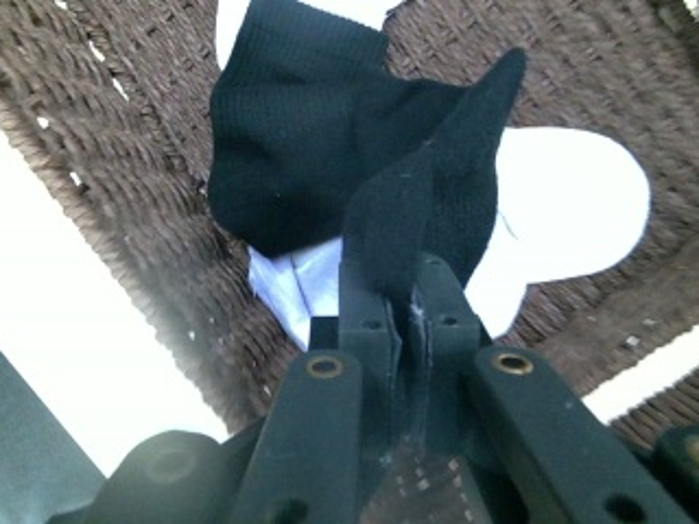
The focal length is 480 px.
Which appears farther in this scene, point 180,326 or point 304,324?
point 304,324

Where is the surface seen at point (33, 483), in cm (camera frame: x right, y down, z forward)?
(-27.3, 19.2, 40.6)

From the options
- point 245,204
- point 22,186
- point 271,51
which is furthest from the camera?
point 22,186

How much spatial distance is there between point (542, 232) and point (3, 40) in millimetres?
246

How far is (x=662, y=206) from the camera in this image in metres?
0.24

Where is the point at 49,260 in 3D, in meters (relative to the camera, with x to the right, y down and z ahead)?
(-0.182, -0.001, 0.285)

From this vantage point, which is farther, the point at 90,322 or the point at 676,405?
the point at 90,322

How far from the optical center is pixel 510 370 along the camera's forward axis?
2.73 inches

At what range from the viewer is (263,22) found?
0.23 m

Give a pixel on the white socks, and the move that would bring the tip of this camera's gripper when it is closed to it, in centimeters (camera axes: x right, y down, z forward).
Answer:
(564, 208), offset (10.1, -3.4, 12.8)

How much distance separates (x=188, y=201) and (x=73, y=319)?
0.12 metres

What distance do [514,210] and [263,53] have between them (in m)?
0.15

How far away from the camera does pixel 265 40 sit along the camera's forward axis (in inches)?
9.02

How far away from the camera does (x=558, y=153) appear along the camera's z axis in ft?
0.79

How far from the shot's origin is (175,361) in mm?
151

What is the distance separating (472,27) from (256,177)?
135mm

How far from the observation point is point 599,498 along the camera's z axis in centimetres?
4.6

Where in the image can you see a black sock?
(322, 143)

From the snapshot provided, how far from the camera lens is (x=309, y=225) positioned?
222 mm
